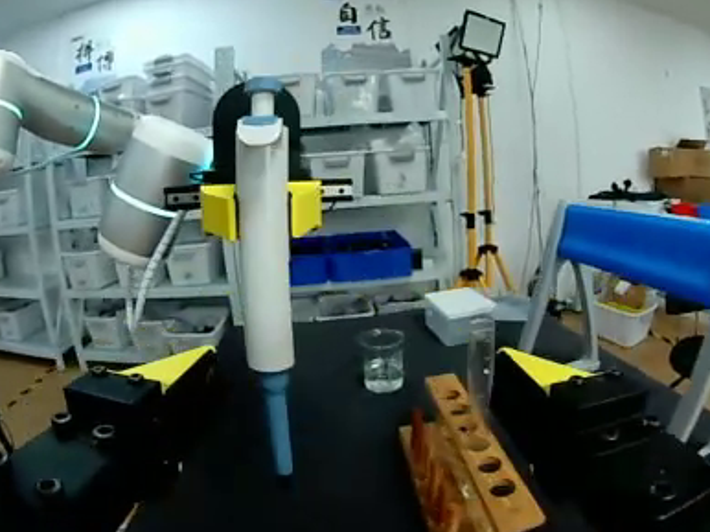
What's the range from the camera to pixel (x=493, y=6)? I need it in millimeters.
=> Pixel (x=493, y=6) sits about 2244 millimeters away.
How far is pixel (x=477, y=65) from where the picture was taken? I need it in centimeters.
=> Looks like 179.0 centimeters.
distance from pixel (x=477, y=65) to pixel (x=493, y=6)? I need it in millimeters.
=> Best guess: 1008 millimeters.
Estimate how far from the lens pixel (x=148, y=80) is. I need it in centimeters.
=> That's 173.9 centimeters.
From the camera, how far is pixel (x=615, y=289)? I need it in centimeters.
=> 195.3 centimeters from the camera.
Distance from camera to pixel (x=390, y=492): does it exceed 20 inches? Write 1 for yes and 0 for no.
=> 0
